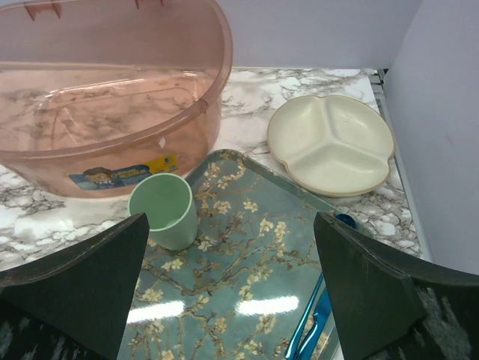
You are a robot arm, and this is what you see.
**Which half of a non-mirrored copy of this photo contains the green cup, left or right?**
left

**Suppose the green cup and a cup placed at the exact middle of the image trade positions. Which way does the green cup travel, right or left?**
right

